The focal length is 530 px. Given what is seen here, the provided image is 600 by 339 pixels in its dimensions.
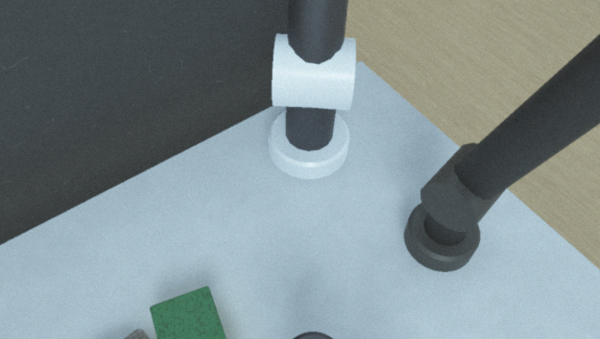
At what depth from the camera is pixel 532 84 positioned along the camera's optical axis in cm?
186.9

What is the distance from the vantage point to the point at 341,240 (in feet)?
2.122

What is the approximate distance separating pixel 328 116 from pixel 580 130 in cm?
30.1

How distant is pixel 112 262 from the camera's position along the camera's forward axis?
0.619 meters

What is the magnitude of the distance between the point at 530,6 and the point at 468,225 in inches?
75.08

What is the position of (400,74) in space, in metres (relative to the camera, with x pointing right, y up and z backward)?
(0.357, 0.338, -1.876)

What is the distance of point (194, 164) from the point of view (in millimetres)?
706

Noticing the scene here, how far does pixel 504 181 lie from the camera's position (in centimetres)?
48.1

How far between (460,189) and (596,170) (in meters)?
1.375

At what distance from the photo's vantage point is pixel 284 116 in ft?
2.345

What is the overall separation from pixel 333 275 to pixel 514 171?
248 mm

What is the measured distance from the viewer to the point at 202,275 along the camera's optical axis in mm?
614

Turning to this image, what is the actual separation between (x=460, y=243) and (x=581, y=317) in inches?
6.14

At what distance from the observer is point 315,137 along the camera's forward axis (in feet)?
2.169

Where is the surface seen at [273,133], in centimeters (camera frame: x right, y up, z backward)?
(-3.5, 4.8, -69.7)

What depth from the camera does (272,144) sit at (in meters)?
0.689

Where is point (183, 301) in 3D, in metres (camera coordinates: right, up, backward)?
(-0.122, -0.139, -0.555)
